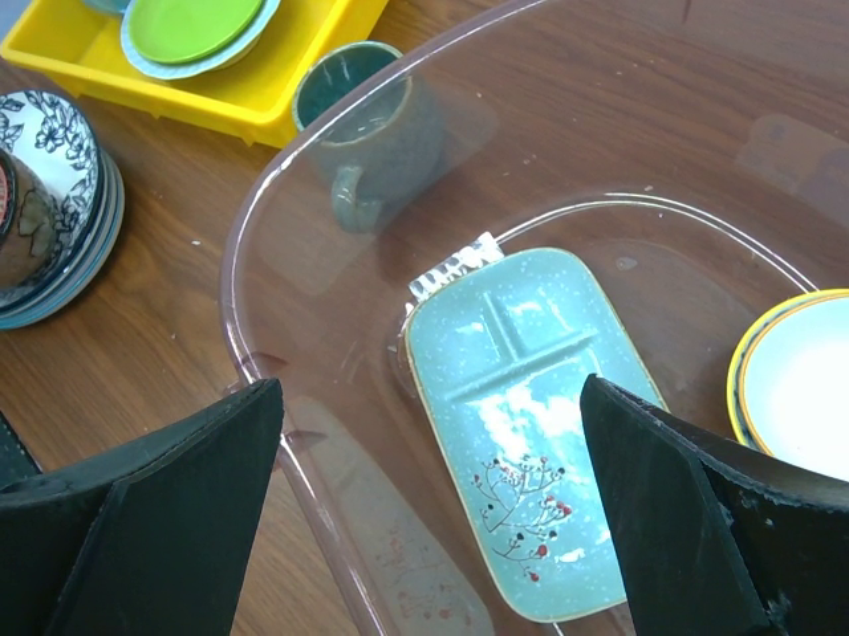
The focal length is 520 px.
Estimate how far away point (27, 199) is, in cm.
40.6
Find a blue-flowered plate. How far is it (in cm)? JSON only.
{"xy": [45, 131], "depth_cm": 48.9}
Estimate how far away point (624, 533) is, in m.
0.12
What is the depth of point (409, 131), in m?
0.29
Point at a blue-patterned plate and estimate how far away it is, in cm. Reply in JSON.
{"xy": [506, 345], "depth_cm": 35.7}
